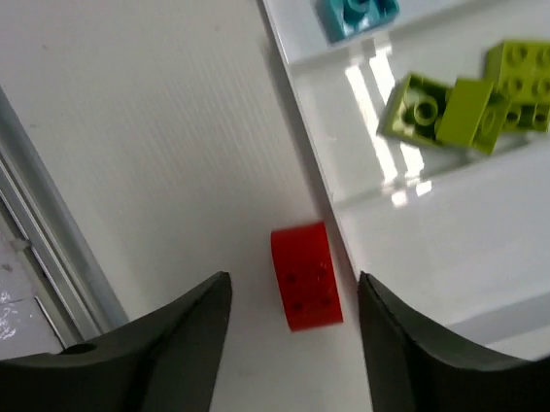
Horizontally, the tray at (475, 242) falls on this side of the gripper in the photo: right
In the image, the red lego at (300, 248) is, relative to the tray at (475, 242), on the left.
